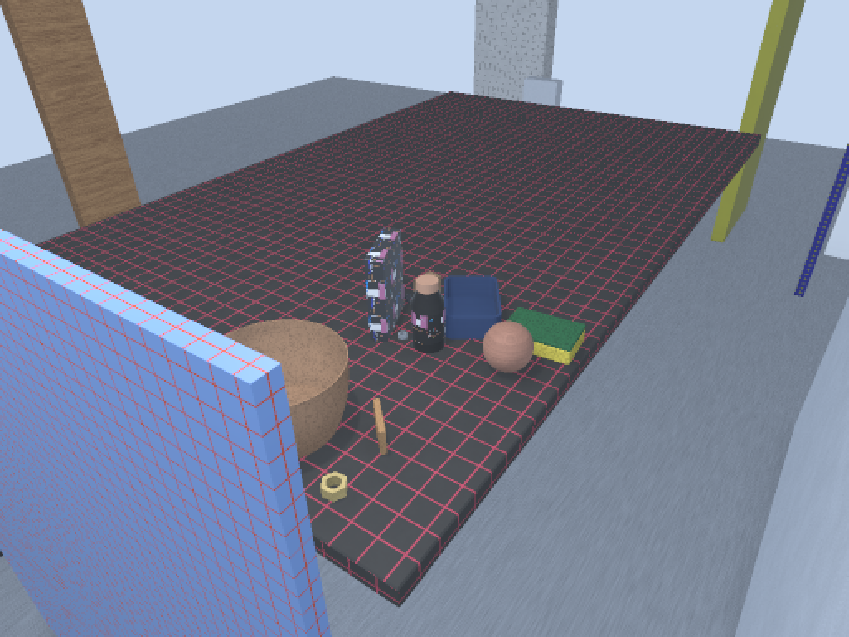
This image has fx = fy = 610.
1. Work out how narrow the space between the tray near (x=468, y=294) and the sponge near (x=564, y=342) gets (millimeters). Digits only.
8
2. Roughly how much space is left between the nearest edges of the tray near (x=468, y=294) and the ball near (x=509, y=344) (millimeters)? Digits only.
33
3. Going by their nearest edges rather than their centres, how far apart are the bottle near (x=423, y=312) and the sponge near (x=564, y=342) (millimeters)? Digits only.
77
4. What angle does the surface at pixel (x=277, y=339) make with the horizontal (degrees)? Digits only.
85
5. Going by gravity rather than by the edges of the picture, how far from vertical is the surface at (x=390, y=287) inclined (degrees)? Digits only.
1
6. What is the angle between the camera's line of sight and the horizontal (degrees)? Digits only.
33
